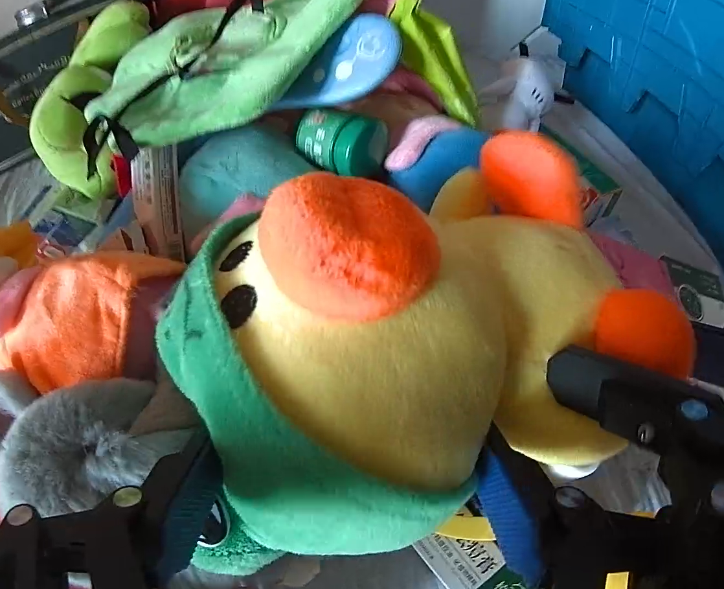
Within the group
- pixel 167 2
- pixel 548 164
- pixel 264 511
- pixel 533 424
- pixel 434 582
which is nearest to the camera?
pixel 264 511

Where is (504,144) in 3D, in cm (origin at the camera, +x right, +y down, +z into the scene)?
(5.8, -6.1, 14.6)

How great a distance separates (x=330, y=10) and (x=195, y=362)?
19.8cm

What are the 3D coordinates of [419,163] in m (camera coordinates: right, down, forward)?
(0.034, -0.076, 0.221)

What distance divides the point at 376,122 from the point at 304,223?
0.158 meters

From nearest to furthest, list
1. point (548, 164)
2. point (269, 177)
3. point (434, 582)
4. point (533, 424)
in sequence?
point (533, 424)
point (548, 164)
point (434, 582)
point (269, 177)

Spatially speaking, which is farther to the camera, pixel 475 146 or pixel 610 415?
pixel 475 146

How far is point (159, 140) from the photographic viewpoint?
184 mm

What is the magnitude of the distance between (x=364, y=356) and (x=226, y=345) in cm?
3.1

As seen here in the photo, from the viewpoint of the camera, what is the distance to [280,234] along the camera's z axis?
8.9 centimetres

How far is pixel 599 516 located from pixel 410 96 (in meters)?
0.239

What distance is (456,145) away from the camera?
0.714ft

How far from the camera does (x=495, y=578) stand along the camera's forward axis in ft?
0.485

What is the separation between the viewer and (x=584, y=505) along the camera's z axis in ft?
0.219

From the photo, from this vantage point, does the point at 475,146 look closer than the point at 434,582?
No

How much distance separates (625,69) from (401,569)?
0.503 m

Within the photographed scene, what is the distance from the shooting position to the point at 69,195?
0.289 meters

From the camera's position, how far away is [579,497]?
6.9 centimetres

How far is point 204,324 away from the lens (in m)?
0.088

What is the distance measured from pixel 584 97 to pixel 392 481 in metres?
0.570

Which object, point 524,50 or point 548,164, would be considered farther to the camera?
point 524,50

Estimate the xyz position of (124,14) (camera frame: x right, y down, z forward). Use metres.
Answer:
(-0.217, -0.268, 0.254)

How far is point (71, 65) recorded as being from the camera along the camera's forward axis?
23.2 cm
